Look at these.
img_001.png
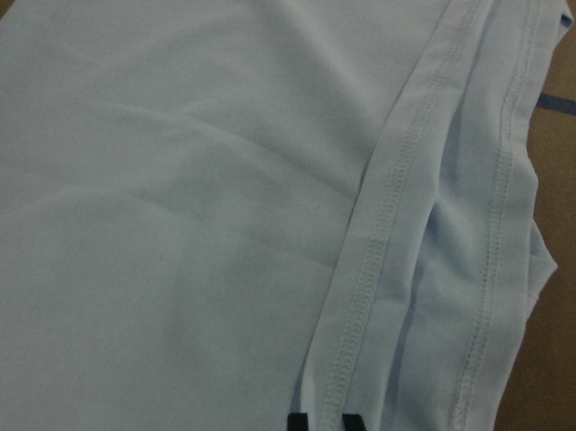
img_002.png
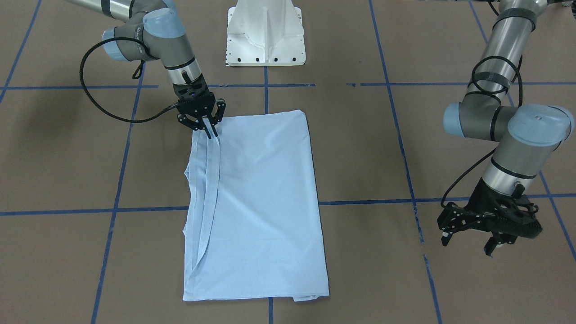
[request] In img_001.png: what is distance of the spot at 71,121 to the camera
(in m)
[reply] 0.242 metres
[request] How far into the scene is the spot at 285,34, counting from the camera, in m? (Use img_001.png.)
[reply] 0.259 metres
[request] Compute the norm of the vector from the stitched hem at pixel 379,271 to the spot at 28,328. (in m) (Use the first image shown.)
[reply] 0.168 metres
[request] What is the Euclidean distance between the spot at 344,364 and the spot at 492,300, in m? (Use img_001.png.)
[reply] 0.074 metres
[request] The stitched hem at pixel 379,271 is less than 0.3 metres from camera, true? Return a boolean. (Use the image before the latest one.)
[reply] True
